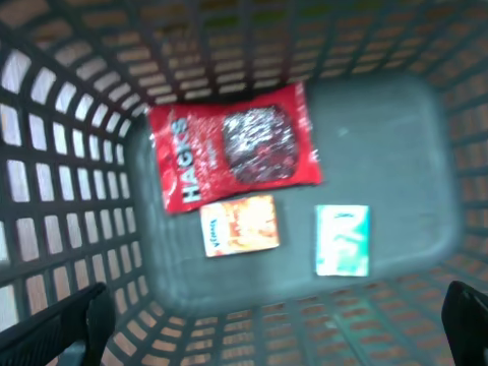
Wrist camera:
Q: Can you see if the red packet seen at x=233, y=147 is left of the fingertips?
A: Yes.
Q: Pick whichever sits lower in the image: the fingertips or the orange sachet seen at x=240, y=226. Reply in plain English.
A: In the image, the fingertips appear lower than the orange sachet seen at x=240, y=226.
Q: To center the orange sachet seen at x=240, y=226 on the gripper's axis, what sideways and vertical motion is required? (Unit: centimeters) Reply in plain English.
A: In the end effector's frame, pointing the fingers straight at the orange sachet seen at x=240, y=226 calls for a shift of 4.0 cm left and 11.7 cm down.
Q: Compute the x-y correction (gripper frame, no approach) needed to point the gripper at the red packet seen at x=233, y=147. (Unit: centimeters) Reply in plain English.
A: To center the red packet seen at x=233, y=147 on the tool axis, the gripper moves 4.7 cm left and 4.3 cm down.
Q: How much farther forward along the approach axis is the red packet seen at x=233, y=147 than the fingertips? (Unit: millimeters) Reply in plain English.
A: Ignoring sideways offset, the red packet seen at x=233, y=147 is ahead of the fingertips along the gripper's axis by 246 mm.
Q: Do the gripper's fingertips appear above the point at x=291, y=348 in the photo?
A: Yes.
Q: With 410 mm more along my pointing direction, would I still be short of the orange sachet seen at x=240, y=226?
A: No.
